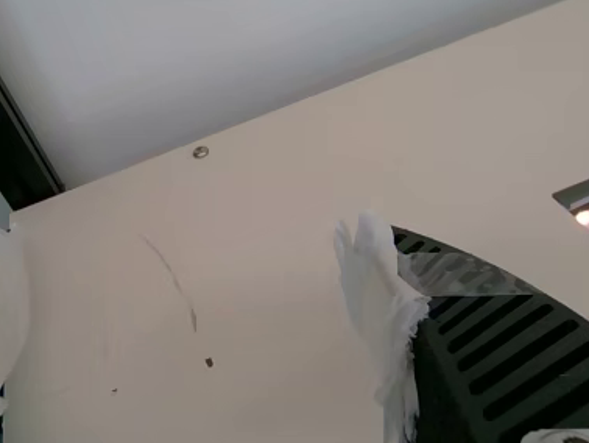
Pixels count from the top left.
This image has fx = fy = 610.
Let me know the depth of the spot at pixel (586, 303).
329 mm
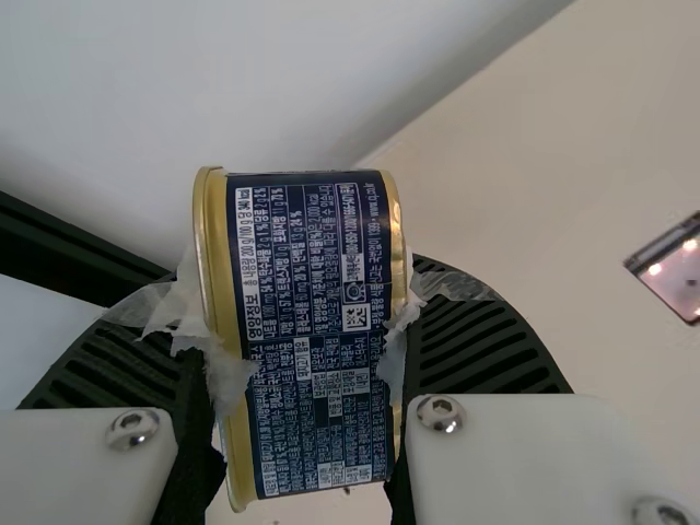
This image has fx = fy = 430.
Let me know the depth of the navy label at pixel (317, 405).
105 mm
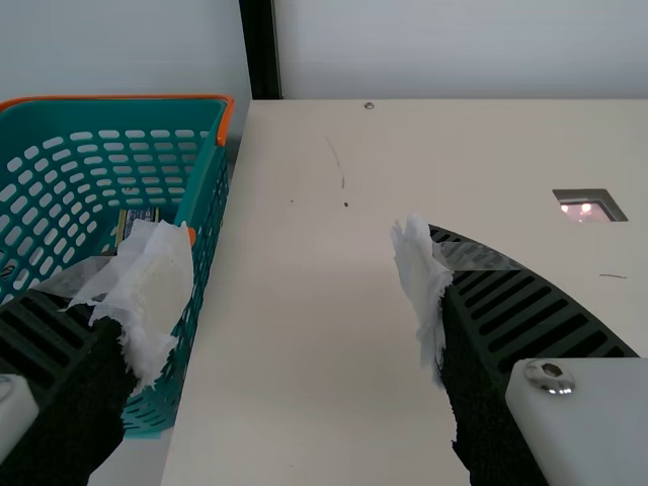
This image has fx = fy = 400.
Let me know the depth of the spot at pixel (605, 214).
407 mm
